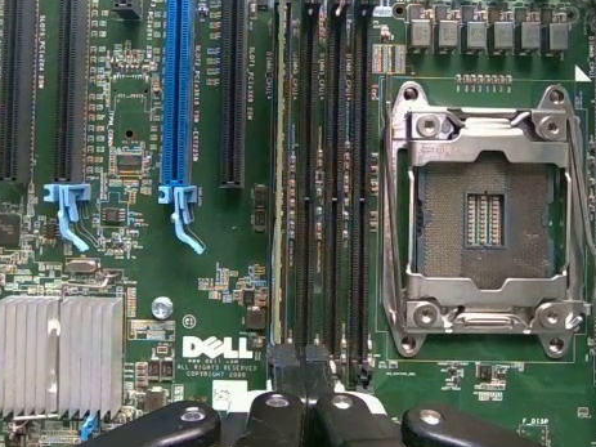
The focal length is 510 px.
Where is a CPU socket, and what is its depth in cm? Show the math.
Position in the image: (488, 214)
Endpoints: (486, 333), (488, 109)
Apparent span = √((488 - 486)² + (333 - 109)²) = 224 px
True span ≈ 8.4 cm
Depth = focal length · true span / apparent span = 510 · 8.4 / 224 = 19.1 cm
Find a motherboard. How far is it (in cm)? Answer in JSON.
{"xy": [197, 278], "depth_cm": 19.2}
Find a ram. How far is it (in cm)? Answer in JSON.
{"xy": [282, 162], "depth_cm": 19.1}
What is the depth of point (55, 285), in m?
0.19
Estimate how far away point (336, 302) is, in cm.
18.9
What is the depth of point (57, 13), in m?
0.20
